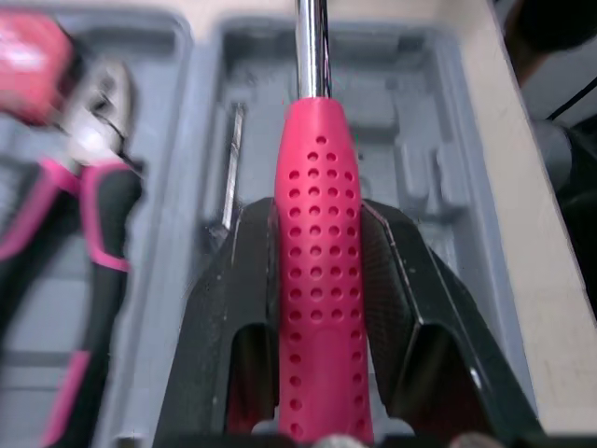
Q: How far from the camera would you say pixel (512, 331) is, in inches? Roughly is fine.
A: 5
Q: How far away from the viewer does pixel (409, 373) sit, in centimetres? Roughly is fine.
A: 6
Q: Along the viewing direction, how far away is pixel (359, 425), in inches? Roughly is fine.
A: 3
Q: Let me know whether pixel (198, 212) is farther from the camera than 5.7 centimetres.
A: yes
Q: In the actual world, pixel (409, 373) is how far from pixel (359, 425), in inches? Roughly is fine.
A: 1
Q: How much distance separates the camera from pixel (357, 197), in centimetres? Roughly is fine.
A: 9
